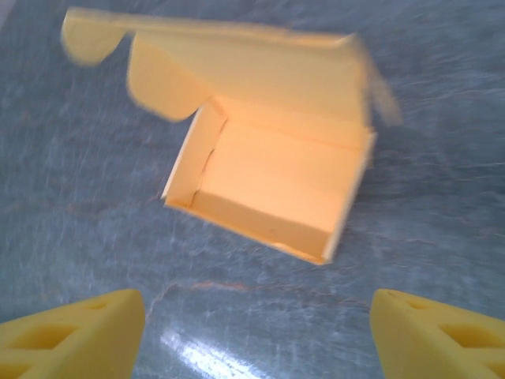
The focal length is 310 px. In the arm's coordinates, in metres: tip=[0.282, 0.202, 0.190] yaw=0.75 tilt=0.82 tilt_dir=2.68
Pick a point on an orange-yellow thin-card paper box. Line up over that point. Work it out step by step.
Orange-yellow thin-card paper box: pixel (274, 157)
Spot straight below the gripper: (330, 290)
Error right in the image ≈ -0.043 m
Error up in the image ≈ 0.119 m
Image right, in the arm's axes = (cos(yaw), sin(yaw)) = (cos(0.75), sin(0.75)) = (0.732, 0.682)
Image up, in the arm's axes = (-sin(yaw), cos(yaw)) = (-0.682, 0.732)
Move = error right × image right + error up × image up = -0.043 × (0.732, 0.682) + 0.119 × (-0.682, 0.732) = (-0.113, 0.058) m
New position = tip + move = (0.282, 0.202) + (-0.113, 0.058) = (0.169, 0.260) m
Distance to move = √((-0.113)² + 0.058²) = 0.127 m
Lined up before moving (within 0.02 m)? 0.127 ≥ 0.02, so no
